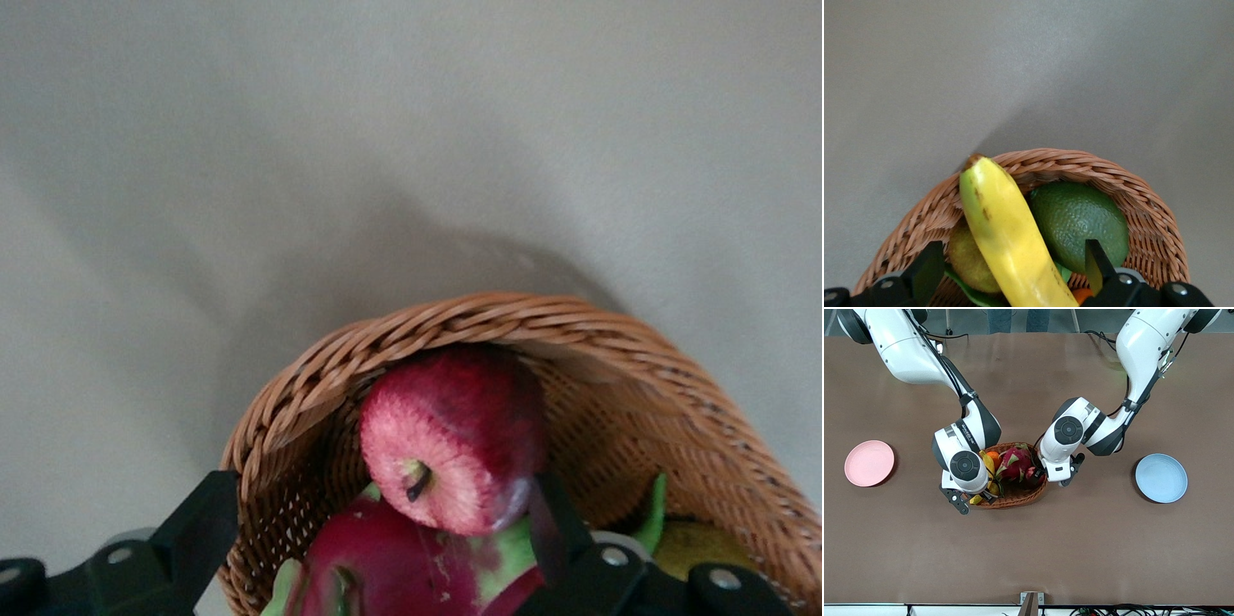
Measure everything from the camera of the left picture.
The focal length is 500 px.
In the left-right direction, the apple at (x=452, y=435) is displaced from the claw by 2.3 cm right.
